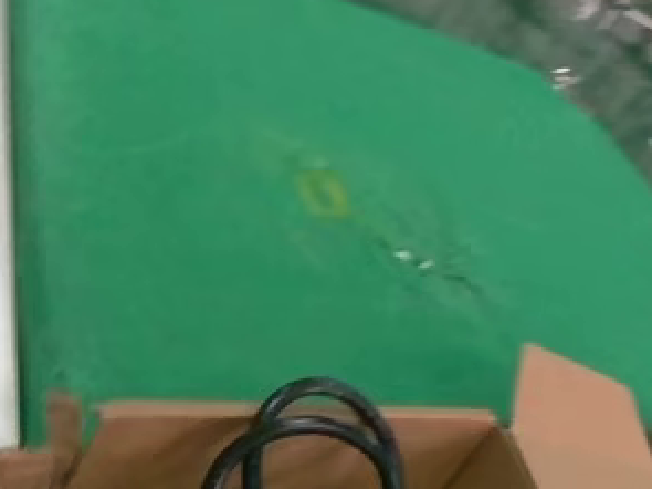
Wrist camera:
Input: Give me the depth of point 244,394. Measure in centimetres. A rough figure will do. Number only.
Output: 39
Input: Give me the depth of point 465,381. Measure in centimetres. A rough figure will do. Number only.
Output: 47
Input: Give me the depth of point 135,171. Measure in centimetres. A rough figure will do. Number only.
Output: 47
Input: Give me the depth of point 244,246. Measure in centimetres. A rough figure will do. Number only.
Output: 47
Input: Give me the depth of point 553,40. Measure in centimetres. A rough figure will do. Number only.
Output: 420
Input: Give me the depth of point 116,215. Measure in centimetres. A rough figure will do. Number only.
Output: 44
